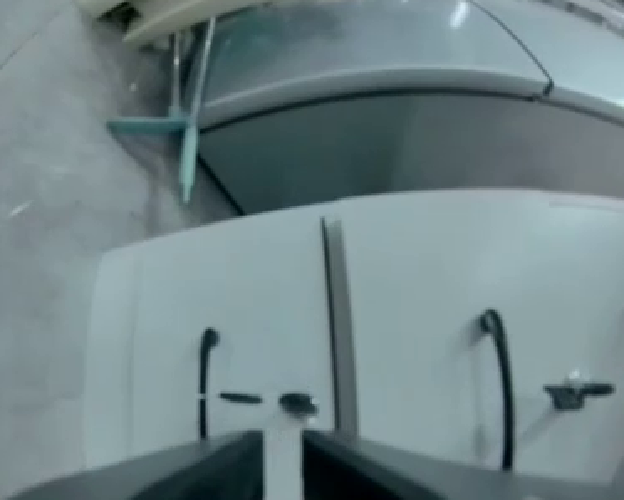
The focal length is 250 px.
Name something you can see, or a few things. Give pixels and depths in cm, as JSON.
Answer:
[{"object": "black bar handle", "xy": [205, 383], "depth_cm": 14.8}, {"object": "white desk drawer", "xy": [228, 297], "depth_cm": 18.2}]

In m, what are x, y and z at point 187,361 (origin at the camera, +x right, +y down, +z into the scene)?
(-0.095, 0.083, 0.165)

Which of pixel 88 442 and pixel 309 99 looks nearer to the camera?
pixel 88 442

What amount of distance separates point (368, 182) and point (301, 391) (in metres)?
0.536

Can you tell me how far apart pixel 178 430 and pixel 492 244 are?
0.881ft

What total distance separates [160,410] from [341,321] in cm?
16.0

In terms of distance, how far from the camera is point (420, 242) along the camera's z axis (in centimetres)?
17.2

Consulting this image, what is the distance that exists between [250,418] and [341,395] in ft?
0.210

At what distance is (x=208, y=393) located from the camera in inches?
5.96

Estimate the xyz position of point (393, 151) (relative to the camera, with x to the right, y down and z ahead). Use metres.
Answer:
(0.163, -0.200, 0.509)

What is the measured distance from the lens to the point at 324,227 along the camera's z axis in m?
0.194

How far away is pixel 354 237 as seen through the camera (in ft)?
0.594

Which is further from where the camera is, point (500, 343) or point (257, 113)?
point (257, 113)

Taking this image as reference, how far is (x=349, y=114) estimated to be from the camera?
16.70 inches

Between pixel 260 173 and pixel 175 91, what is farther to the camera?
pixel 260 173

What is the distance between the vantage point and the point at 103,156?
0.268 metres

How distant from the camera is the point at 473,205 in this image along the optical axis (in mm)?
179

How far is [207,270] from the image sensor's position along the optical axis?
0.644 ft
